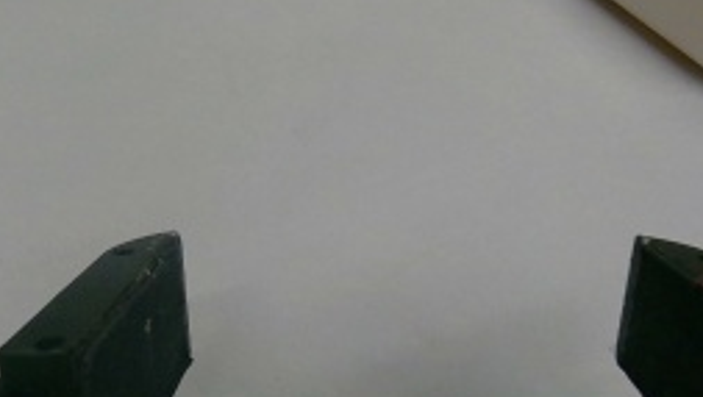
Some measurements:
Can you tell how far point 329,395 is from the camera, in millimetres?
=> 156
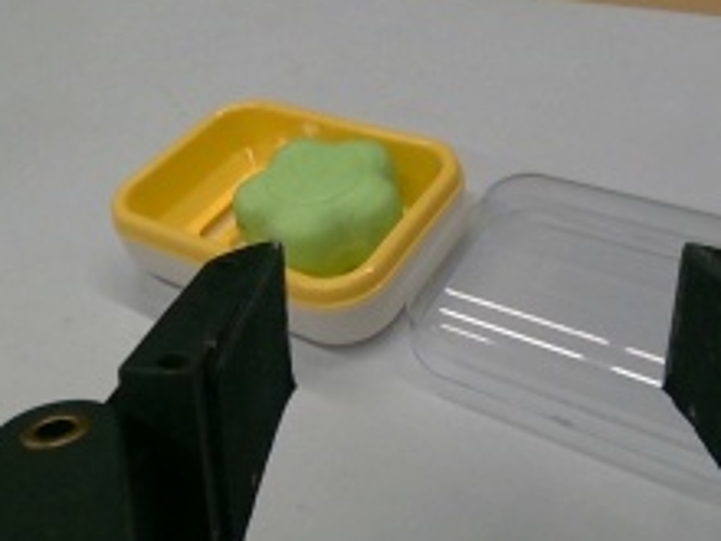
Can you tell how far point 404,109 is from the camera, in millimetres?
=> 375
